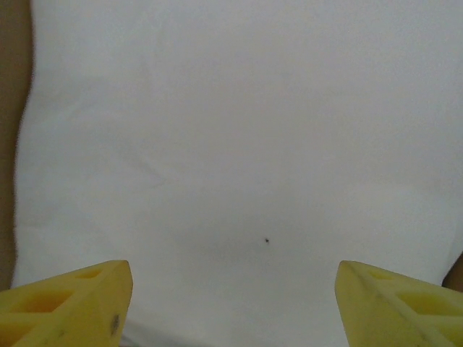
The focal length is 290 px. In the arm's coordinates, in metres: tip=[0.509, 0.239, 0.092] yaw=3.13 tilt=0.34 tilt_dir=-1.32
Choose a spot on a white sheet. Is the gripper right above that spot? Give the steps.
White sheet: pixel (231, 144)
Where the gripper would land: (241, 232)
Error right in the picture ≈ -0.004 m
Error up in the picture ≈ 0.042 m
Picture right, in the arm's axes = (cos(yaw), sin(yaw)) = (cos(3.13), sin(3.13)) = (-1.000, 0.012)
Picture up, in the arm's axes = (-sin(yaw), cos(yaw)) = (-0.012, -1.000)
Move = error right × picture right + error up × picture up = -0.004 × (-1.000, 0.012) + 0.042 × (-0.012, -1.000) = (0.003, -0.042) m
New position = tip + move = (0.509, 0.239) + (0.003, -0.042) = (0.512, 0.197) m
Length of the move = √(0.003² + (-0.042)²) = 0.042 m
Lined up (within 0.02 m)? 0.042 ≥ 0.02, so no
